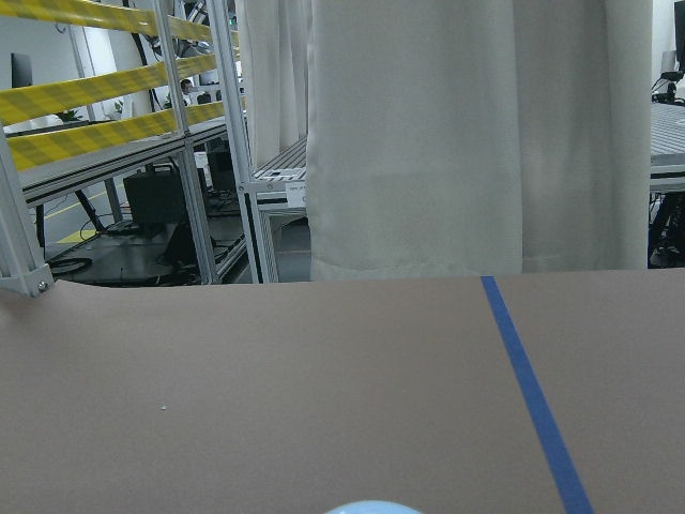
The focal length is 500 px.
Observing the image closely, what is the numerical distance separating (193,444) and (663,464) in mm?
217

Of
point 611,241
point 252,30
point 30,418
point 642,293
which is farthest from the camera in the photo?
point 252,30

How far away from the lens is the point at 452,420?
9.85 inches

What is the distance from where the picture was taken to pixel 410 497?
208 mm

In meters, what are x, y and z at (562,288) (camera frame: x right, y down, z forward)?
(0.165, 0.022, 0.373)

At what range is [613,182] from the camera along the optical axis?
0.822 meters

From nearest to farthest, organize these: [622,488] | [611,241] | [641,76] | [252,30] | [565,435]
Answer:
[622,488] → [565,435] → [641,76] → [611,241] → [252,30]

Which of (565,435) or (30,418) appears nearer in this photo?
(565,435)

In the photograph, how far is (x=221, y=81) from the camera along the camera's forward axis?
3.068 ft

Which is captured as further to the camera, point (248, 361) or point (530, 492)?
point (248, 361)

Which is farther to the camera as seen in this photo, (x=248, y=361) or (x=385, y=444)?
(x=248, y=361)

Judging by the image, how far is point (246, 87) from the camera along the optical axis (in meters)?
1.127

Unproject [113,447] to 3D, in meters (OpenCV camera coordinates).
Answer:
(-0.118, 0.097, 0.257)

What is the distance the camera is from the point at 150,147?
5.905ft

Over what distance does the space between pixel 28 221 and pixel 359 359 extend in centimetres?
31.5

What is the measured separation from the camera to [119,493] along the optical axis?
22.7cm

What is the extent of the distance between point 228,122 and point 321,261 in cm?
32.6

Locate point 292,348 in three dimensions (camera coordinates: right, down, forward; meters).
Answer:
(-0.033, 0.060, 0.333)

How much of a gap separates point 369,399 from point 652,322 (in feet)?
0.626

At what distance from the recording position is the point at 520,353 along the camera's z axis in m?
0.299

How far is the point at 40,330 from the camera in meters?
0.395

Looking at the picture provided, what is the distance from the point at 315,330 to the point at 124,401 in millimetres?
129

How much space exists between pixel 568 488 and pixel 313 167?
800 millimetres
